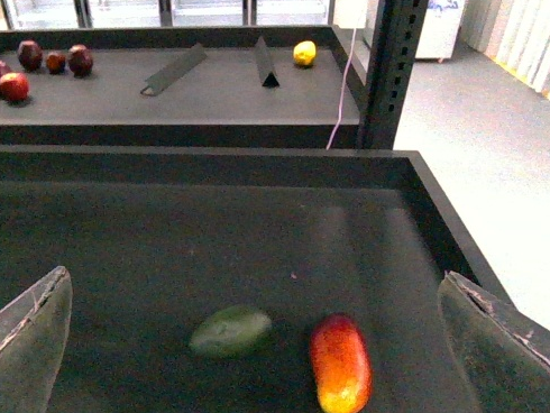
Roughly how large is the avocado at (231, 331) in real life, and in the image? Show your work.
True size ≈ 8.9 cm
Endpoints: (193, 331), (269, 331)
Size in pixels = 269 − 193 = 76 px
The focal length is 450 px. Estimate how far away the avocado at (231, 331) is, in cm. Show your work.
Depth = focal length × true size ÷ size in pixels = 450 × 8.9 ÷ 76 = 52.7 cm
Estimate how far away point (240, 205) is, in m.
0.78
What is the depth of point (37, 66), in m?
1.40
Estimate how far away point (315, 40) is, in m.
1.47
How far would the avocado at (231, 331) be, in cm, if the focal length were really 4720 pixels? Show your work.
Depth = focal length × true size ÷ size in pixels = 4720 × 8.9 ÷ 76 = 552.7 cm
